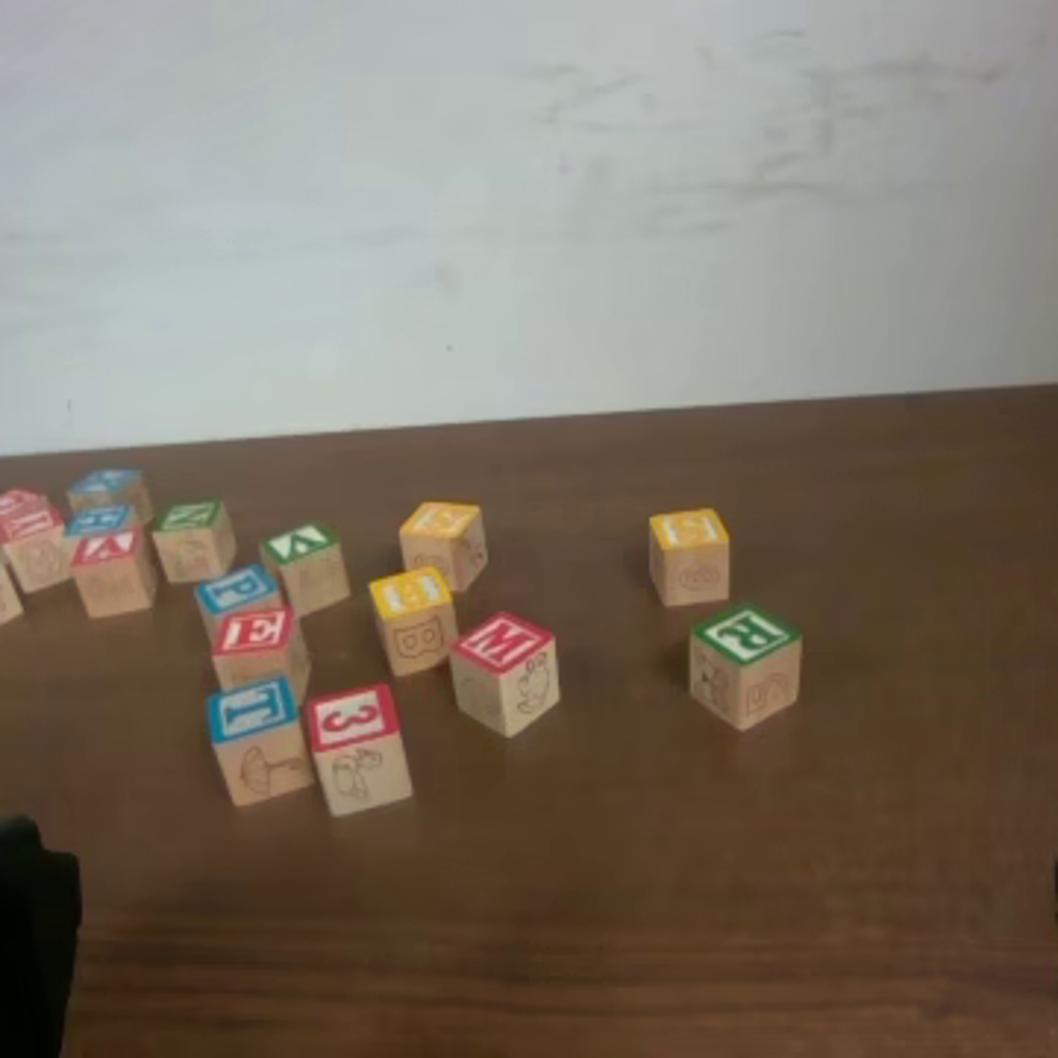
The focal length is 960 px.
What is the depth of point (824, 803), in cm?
31.9
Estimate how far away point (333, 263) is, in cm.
58.5
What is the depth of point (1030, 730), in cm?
33.9
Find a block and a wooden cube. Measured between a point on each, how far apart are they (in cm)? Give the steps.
Block: at (747, 645), depth ≈ 34.7 cm
Wooden cube: at (357, 745), depth ≈ 32.7 cm
Gap in the image plane ≈ 14.2 cm
Depth gap = 34.7 − 32.7 = 2.0 cm
Total distance = √(gap in the image plane² + depth gap²) = √(14.2² + 2.0²) = 14.3 cm
